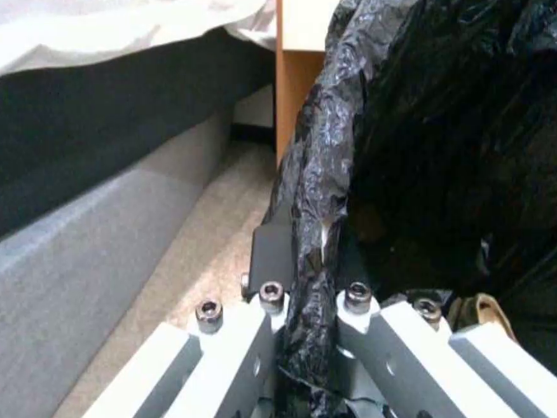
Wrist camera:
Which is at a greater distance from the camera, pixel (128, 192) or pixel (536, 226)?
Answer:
pixel (128, 192)
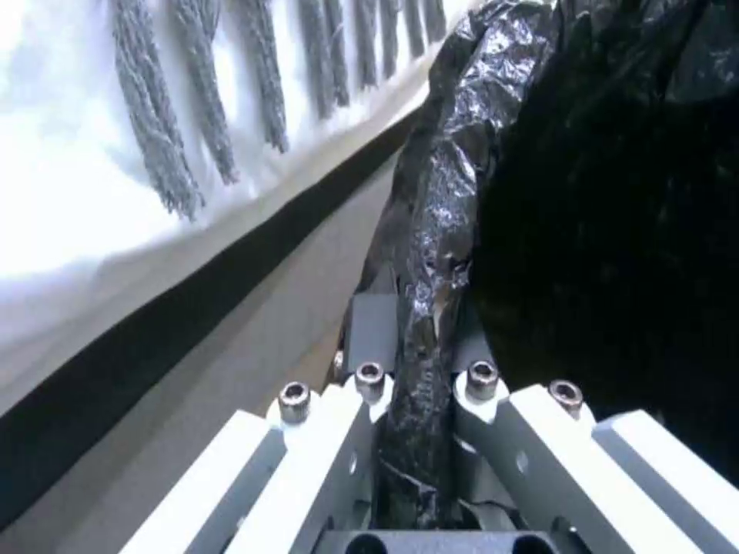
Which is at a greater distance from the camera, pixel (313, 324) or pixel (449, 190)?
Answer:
pixel (313, 324)
